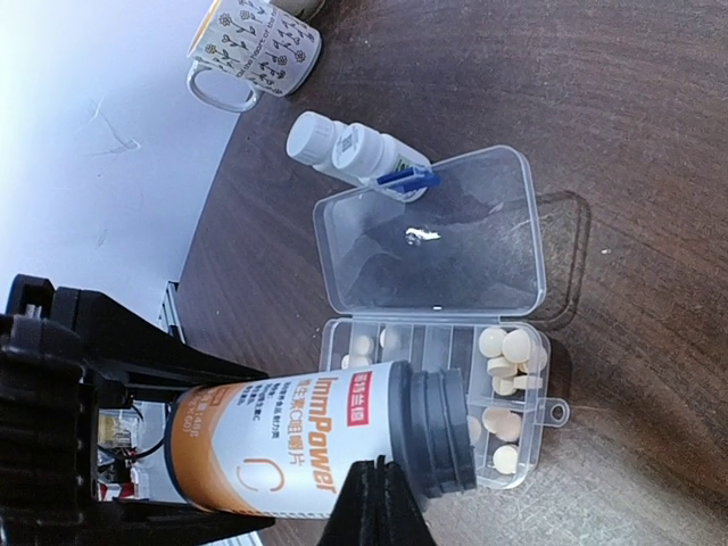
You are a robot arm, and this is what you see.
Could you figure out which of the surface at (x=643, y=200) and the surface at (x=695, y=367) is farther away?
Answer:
The surface at (x=643, y=200).
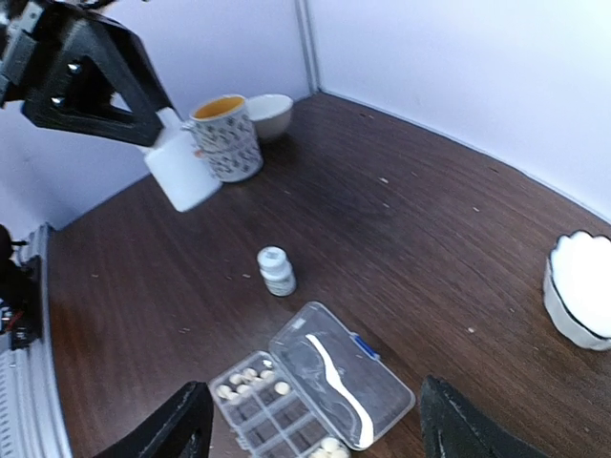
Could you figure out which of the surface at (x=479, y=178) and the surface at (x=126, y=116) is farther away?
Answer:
The surface at (x=479, y=178).
